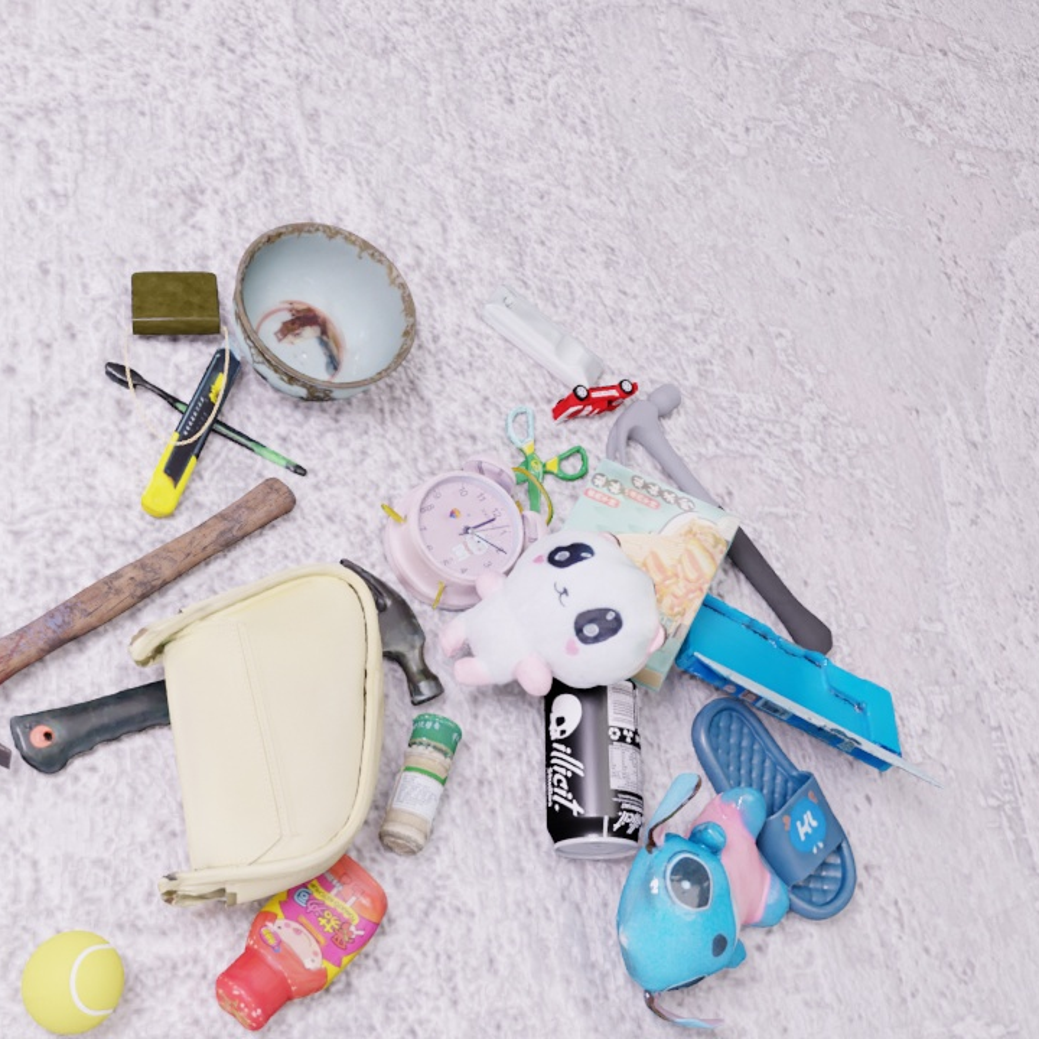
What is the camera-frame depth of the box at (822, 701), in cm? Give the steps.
Edges: (678, 651), (939, 785)
Actual span parallel to the image plane: about 26.7 cm
Span in pixels = sqrt((939 - 678)^2 + (785 - 651)^2) = 293 px
Focal length: about 1320 px
Distance = focal length * actual span / span in pixels = 1320 * 26.7 / 293 = 120.3 cm
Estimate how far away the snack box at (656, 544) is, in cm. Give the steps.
Edges: (724, 509), (640, 686)
Actual span parallel to the image plane: about 17.6 cm
Span in pixels = sqrt((724 - 640)^2 + (686 - 509)^2) = 196 px
Distance = focal length * actual span / span in pixels = 1320 * 17.6 / 196 = 118.5 cm
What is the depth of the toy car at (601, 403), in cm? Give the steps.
Edges: (553, 406), (637, 392)
Actual span parallel to the image plane: about 8.2 cm
Span in pixels = sqrt((637 - 553)^2 + (406 - 392)^2) = 85 px
Distance = focal length * actual span / span in pixels = 1320 * 8.2 / 85 = 127.3 cm
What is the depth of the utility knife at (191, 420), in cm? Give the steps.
Edges: (231, 349), (152, 516)
Actual span parallel to the image plane: about 15.2 cm
Span in pixels = sqrt((231 - 152)^2 + (516 - 349)^2) = 185 px
Distance = focal length * actual span / span in pixels = 1320 * 15.2 / 185 = 108.5 cm
